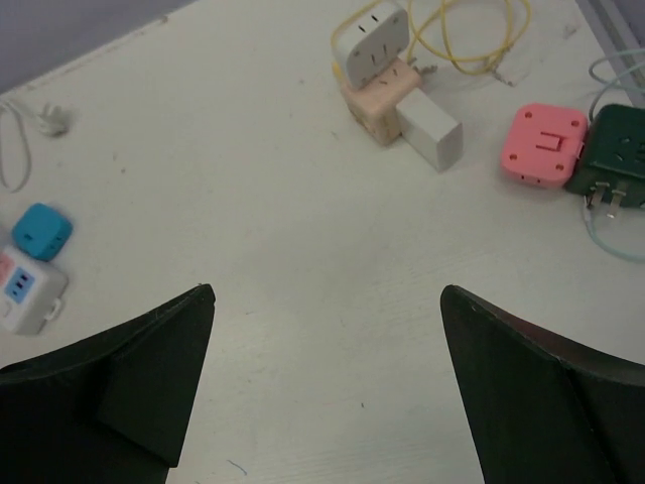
With the gripper as reference, the plug located at <370, 42> sits to the right.
The along-axis distance from the fingertips to the plug located at <370, 42> works out to 24.3 cm.
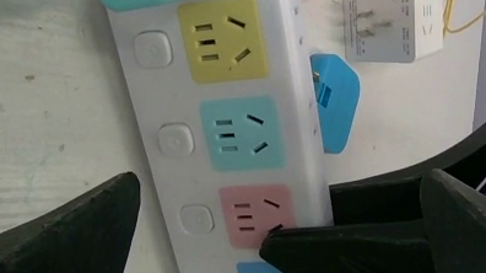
With the gripper as reference, the socket located at <221, 28> sits to the left.
The along-axis distance from the fingertips to the socket located at <221, 28> works out to 6.7 cm.
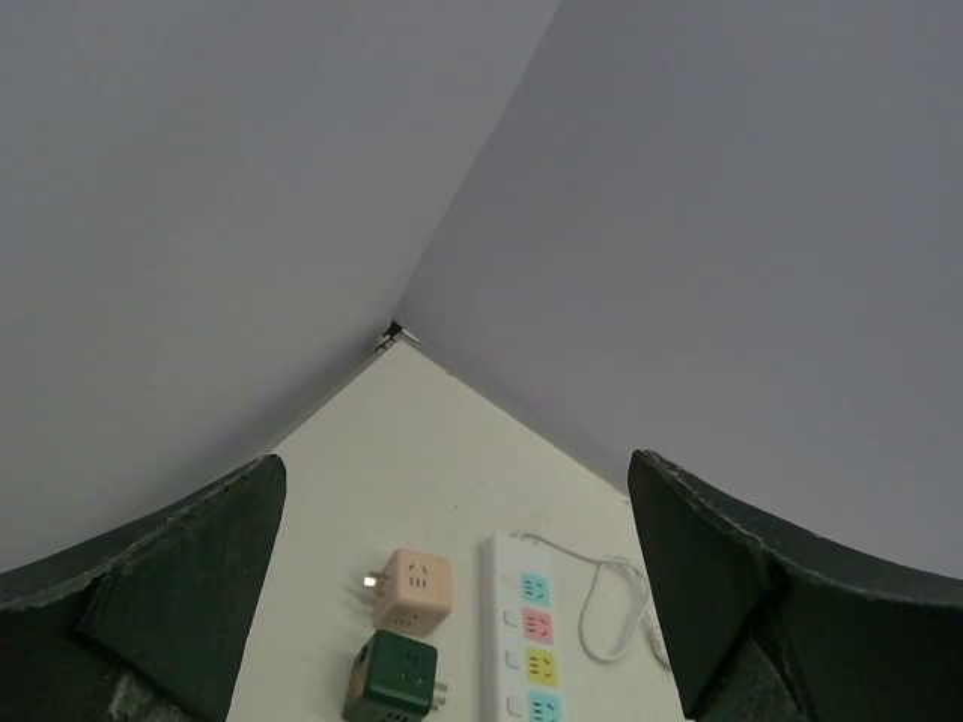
With the gripper as reference, the dark green cube adapter located at <393, 673> sits to the left.
The along-axis distance from the fingertips to the dark green cube adapter located at <393, 673> works out to 4.5 cm.
